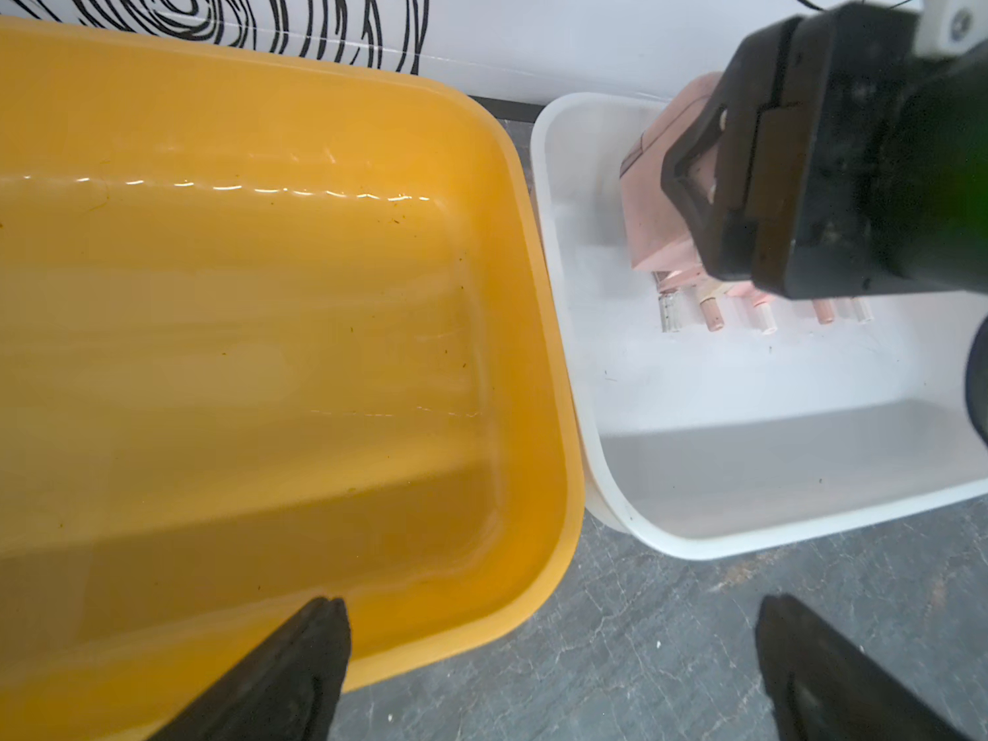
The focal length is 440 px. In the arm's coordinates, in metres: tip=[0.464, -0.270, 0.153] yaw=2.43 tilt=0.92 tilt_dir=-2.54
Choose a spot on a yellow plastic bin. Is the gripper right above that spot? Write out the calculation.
Yellow plastic bin: at (247, 410)
Spot straight below the gripper: (479, 595)
Gap right in the picture ≈ -0.108 m
Gap up in the picture ≈ 0.075 m
Picture right, in the arm's axes = (cos(yaw), sin(yaw)) = (cos(2.43), sin(2.43)) = (-0.757, 0.653)
Picture up, in the arm's axes = (-sin(yaw), cos(yaw)) = (-0.653, -0.757)
Move = gap right × picture right + gap up × picture up = -0.108 × (-0.757, 0.653) + 0.075 × (-0.653, -0.757) = (0.033, -0.127) m
New position = tip + move = (0.464, -0.270) + (0.033, -0.127) = (0.497, -0.397) m
Length of the move = √(0.033² + (-0.127)²) = 0.131 m
Lined up (within 0.02 m)? 0.131 ≥ 0.02, so no
